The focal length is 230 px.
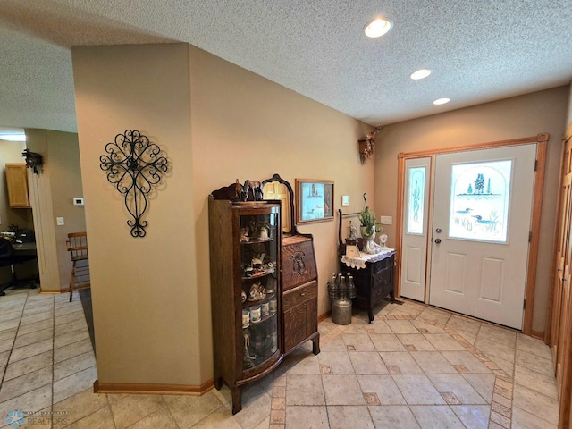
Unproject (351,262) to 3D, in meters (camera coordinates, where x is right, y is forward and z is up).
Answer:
(0.81, 2.89, -0.59)

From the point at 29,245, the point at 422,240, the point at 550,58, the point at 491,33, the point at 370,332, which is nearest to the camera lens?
the point at 491,33

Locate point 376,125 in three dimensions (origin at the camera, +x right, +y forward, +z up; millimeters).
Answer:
(1385, 3568, 1358)

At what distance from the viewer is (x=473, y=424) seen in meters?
1.56

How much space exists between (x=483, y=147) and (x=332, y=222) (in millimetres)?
1951

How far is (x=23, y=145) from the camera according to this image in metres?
4.50

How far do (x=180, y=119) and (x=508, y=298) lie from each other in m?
3.81

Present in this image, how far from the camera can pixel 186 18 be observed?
1.41 meters

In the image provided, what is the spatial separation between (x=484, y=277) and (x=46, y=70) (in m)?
4.92

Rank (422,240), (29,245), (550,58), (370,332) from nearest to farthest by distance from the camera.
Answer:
(550,58) < (370,332) < (422,240) < (29,245)

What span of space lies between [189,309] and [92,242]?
89 cm

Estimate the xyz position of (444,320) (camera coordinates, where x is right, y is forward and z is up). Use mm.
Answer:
(1960, 2887, -1308)

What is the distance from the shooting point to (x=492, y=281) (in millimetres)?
2748

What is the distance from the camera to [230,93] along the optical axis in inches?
75.8

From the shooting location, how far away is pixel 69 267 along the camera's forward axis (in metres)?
3.95

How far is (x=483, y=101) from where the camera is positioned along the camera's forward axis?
2658 mm

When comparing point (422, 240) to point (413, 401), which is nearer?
point (413, 401)

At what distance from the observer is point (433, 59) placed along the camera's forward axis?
1.84 meters

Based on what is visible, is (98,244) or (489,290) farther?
(489,290)

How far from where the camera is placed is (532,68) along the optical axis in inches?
76.9

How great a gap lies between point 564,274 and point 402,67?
2.18 meters

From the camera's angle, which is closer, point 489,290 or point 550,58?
point 550,58

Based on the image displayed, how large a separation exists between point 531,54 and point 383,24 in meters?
1.26
